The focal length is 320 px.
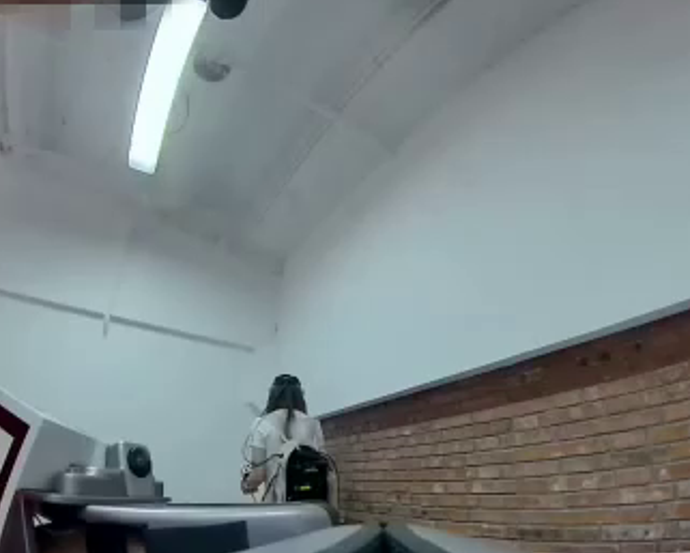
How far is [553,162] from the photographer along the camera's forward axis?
127.2 centimetres

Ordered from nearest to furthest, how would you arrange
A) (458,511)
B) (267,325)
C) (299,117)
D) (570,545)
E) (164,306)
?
(570,545), (458,511), (299,117), (164,306), (267,325)

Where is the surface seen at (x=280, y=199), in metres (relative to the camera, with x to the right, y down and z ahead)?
(-0.590, -0.718, 3.078)

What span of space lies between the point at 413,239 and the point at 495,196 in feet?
1.79

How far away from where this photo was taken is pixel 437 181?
1914mm

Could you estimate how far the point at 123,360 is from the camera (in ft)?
8.06

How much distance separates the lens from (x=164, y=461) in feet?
7.21

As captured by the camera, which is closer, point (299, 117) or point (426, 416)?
point (426, 416)

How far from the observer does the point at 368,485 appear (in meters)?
1.68

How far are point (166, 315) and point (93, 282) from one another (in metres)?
0.73

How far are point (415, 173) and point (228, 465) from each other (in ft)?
8.96

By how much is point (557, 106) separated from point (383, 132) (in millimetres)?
1333

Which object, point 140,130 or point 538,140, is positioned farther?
point 140,130

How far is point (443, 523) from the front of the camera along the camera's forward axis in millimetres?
1161

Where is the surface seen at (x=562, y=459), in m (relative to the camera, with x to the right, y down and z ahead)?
(0.788, 0.624, 0.887)

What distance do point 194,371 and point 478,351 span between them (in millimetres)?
2466

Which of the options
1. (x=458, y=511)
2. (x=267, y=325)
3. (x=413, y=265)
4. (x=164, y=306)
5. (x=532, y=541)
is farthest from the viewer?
(x=267, y=325)

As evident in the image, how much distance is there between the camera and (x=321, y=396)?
220.8 centimetres

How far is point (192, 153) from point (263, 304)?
1.58 m

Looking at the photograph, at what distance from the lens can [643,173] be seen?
917 millimetres

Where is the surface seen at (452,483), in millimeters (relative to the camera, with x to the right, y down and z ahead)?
(489, 931, 1229)

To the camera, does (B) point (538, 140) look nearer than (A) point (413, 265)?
Yes

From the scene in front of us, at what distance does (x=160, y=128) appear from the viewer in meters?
2.13
